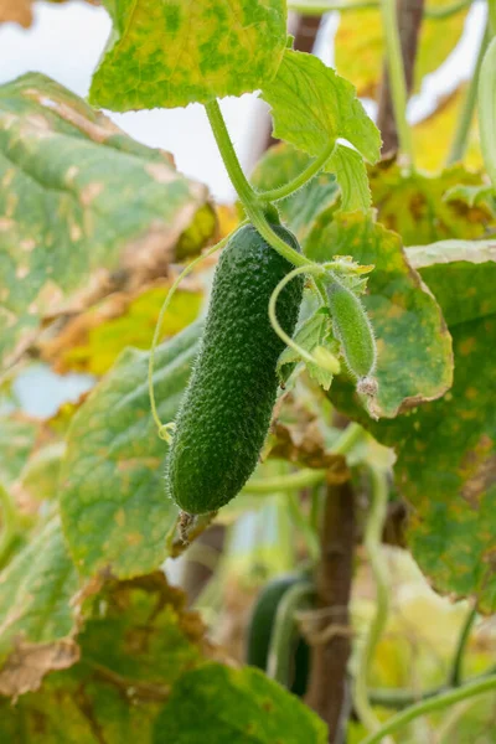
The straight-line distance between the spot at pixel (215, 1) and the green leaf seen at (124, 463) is 22.9 cm.
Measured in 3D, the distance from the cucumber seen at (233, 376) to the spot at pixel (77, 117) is 14.9 cm.
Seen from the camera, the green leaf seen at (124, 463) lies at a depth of 65.6 cm.
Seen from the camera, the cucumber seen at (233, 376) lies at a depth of 51.1 cm.
